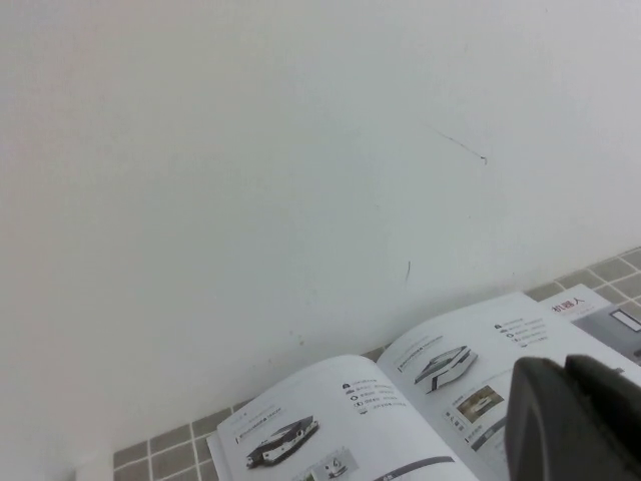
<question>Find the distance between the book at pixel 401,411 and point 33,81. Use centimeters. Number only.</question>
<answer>44.6</answer>
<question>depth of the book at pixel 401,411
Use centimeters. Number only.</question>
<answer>61.7</answer>
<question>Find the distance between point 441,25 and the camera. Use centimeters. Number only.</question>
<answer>56.8</answer>
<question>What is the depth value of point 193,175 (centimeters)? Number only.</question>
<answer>53.9</answer>
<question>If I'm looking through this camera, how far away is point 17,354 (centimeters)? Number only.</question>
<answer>56.3</answer>
